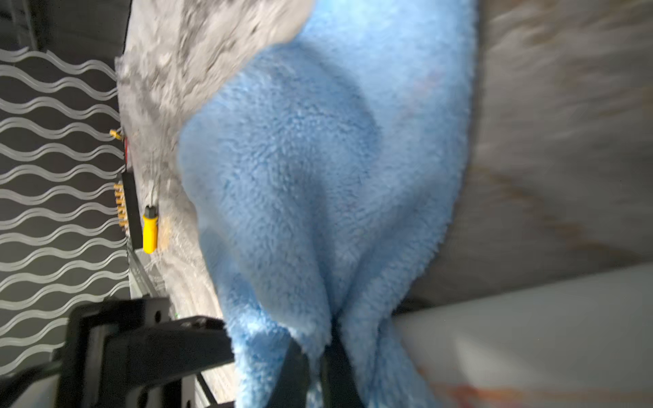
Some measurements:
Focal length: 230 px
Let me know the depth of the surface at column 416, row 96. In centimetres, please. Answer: About 7.1cm.
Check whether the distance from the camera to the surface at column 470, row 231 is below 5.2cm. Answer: No.
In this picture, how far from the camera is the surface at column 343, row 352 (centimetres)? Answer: About 7.6cm.
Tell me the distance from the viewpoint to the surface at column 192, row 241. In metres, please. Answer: About 0.261m.
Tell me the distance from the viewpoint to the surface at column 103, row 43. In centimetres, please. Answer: About 36.8cm.
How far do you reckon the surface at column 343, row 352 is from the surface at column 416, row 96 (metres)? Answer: About 0.081m.
